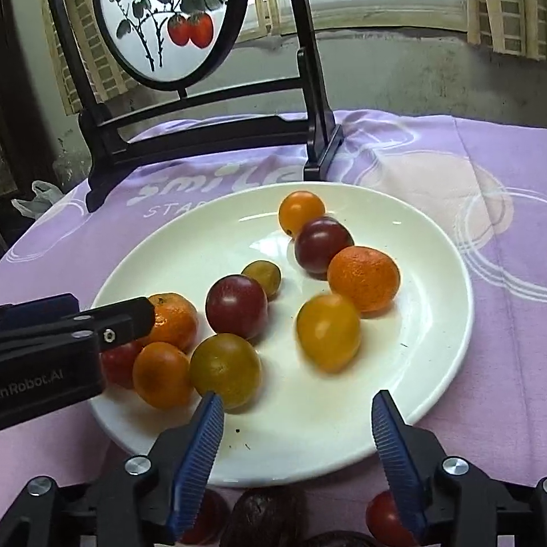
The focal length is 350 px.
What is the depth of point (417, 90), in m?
0.80
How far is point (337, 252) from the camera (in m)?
0.22
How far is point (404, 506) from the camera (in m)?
0.08
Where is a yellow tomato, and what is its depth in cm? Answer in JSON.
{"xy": [328, 331], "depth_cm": 18.2}
